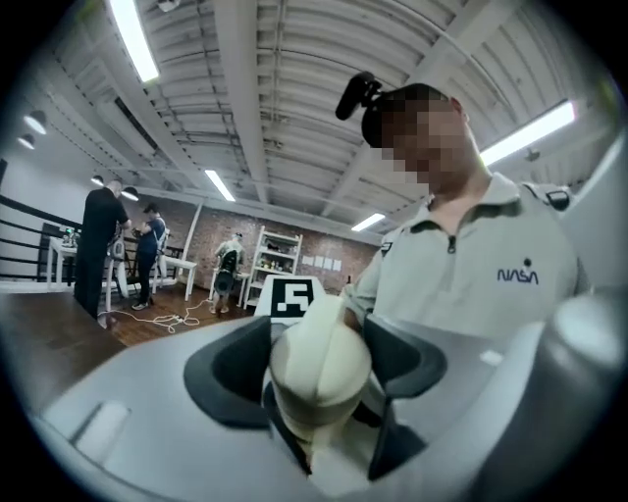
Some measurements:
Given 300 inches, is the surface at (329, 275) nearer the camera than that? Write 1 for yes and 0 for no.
1
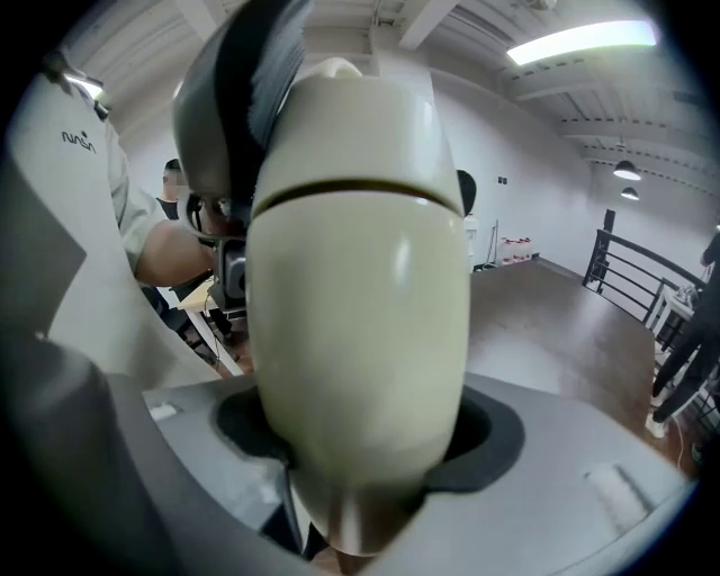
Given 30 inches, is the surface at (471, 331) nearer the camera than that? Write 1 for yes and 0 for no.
1
